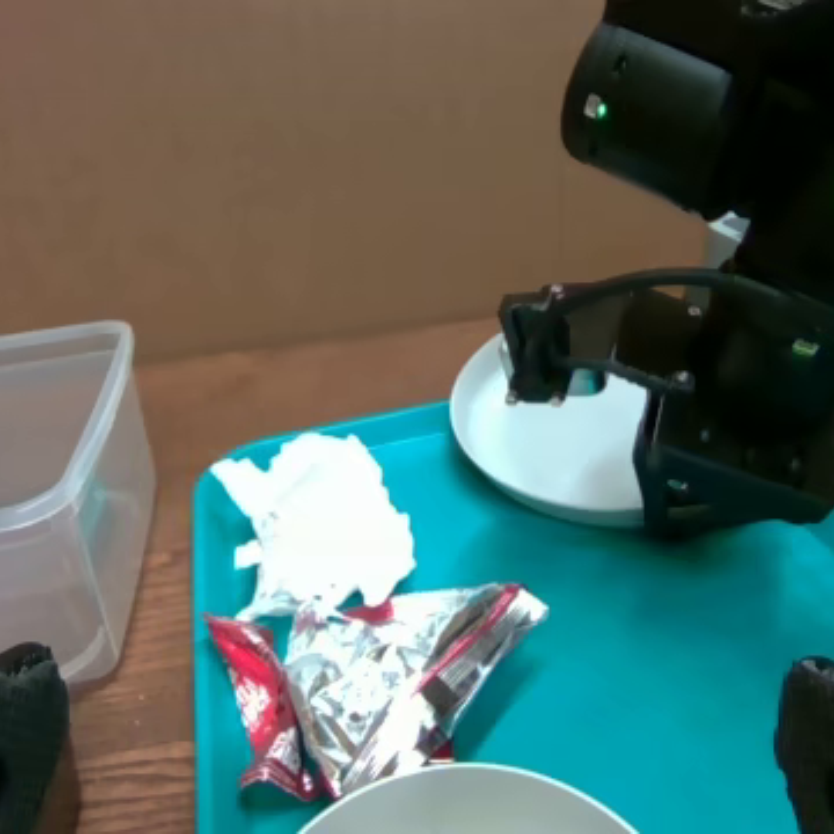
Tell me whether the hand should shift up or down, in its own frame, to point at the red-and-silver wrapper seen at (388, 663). Move down.
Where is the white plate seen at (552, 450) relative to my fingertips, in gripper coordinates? Move the gripper 73 millimetres right, 136 millimetres down and 315 millimetres forward.
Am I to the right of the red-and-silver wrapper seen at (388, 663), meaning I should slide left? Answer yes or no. yes
